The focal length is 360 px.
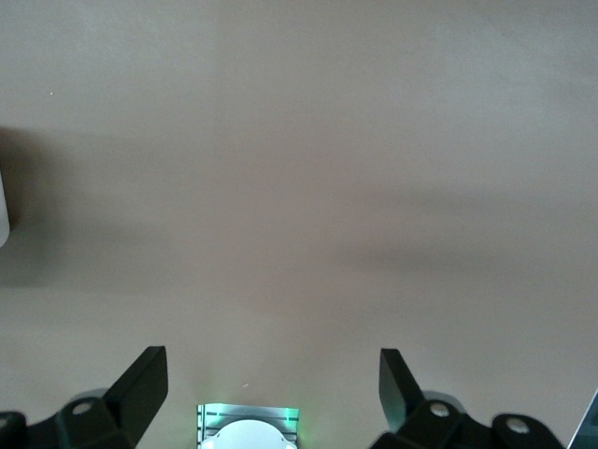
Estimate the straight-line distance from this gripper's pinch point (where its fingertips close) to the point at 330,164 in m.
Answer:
0.406

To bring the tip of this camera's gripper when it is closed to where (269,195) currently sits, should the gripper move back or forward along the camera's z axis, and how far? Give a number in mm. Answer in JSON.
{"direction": "forward", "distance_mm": 386}

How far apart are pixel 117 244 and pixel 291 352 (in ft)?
1.140

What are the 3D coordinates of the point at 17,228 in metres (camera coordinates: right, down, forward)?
(-0.442, 0.004, 0.556)

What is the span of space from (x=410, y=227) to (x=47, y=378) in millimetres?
698

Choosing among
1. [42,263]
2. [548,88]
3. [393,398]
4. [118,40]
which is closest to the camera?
[393,398]

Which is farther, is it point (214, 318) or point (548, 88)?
point (214, 318)

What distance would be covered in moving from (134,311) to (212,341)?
0.143m

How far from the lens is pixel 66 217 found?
21.77 inches

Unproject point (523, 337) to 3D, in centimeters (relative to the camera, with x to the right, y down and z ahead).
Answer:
(40.5, 20.2, 65.2)

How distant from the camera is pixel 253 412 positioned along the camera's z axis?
0.694m

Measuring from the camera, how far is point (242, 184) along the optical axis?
0.544 metres

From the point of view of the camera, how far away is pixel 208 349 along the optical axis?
0.643 m

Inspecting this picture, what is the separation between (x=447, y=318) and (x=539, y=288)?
0.165m

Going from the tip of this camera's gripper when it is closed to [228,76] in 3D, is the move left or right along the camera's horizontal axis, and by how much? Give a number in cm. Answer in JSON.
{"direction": "left", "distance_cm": 8.9}

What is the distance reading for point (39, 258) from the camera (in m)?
0.575

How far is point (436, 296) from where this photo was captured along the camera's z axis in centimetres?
61.8

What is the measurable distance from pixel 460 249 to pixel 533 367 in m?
0.302

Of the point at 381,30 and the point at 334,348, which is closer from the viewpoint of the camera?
the point at 381,30

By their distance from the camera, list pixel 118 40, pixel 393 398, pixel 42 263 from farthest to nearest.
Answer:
pixel 42 263 → pixel 118 40 → pixel 393 398

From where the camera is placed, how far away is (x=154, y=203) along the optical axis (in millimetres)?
549

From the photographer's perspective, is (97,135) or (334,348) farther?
(334,348)

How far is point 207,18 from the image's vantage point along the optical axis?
1.534 ft

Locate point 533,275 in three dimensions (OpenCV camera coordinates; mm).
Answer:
(394, 84, 610)

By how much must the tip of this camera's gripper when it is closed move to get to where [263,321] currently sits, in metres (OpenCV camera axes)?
(-0.054, 0.105, 0.462)

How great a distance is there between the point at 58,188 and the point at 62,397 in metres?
0.406

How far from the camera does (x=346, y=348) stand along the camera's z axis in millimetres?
649
